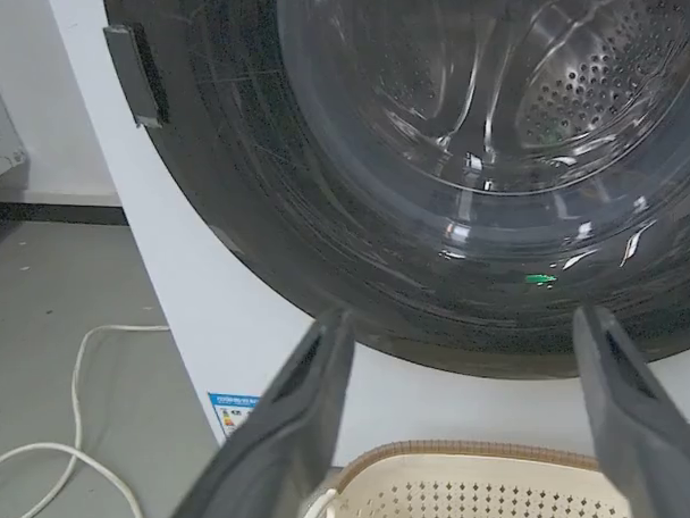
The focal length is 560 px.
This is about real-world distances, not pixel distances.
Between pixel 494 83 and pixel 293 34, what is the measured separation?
13.9 centimetres

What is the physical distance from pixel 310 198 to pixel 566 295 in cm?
19.8

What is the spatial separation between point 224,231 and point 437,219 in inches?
6.31

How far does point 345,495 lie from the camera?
476 mm

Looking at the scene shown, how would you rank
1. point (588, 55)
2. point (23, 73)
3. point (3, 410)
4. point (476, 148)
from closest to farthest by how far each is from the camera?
point (588, 55) < point (476, 148) < point (3, 410) < point (23, 73)

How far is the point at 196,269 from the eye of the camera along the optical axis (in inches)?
20.07

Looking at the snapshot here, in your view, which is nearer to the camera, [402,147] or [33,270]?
[402,147]

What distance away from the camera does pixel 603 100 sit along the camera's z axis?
1.221 ft

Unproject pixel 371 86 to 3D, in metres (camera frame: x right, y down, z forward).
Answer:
(0.019, -0.121, 0.407)

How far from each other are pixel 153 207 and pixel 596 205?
0.35 m

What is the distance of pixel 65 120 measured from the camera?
46.31 inches

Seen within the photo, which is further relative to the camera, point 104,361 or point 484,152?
point 104,361

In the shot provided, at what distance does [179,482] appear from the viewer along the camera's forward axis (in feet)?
2.27

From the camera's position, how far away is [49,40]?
1089 mm

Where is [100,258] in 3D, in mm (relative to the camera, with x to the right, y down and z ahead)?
(-452, 3, 1177)

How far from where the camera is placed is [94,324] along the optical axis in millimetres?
997

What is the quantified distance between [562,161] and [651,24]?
11.1 cm

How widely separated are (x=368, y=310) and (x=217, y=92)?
0.18m

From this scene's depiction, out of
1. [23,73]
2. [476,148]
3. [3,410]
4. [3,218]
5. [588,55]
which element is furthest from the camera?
[3,218]

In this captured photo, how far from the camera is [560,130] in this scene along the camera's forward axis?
393mm

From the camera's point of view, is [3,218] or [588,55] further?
[3,218]

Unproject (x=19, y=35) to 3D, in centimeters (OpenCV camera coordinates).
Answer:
(-54.9, -38.2, 110.4)

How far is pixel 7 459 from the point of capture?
777 millimetres
